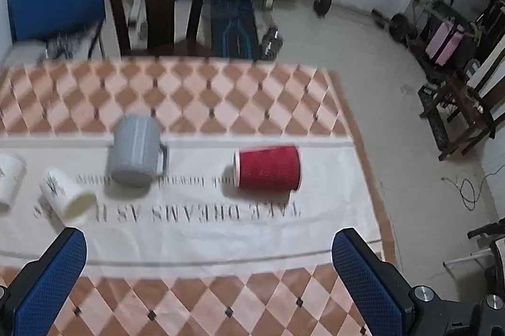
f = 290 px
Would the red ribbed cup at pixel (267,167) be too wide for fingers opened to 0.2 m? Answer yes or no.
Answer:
no
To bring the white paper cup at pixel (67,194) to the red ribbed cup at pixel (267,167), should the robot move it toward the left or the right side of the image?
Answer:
right
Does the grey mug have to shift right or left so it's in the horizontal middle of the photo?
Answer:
right
